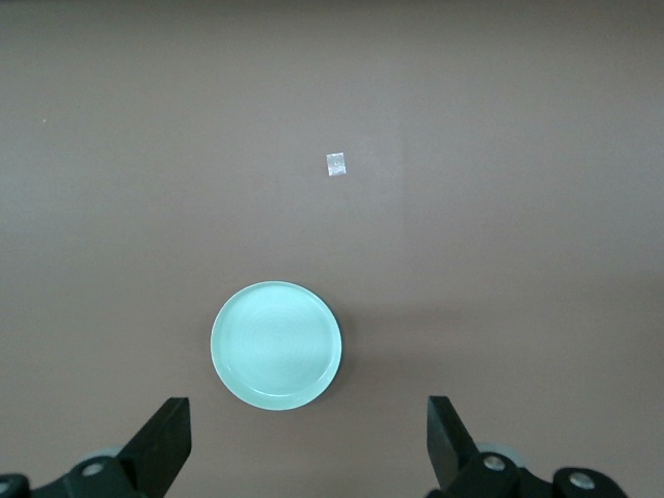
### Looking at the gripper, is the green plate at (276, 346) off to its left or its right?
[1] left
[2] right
[1] left

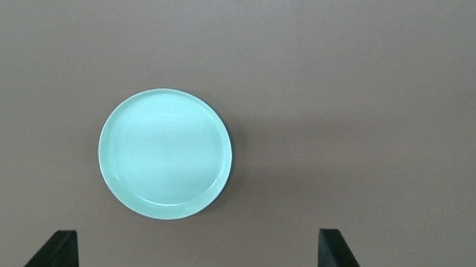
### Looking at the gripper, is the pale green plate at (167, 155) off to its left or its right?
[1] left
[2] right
[1] left

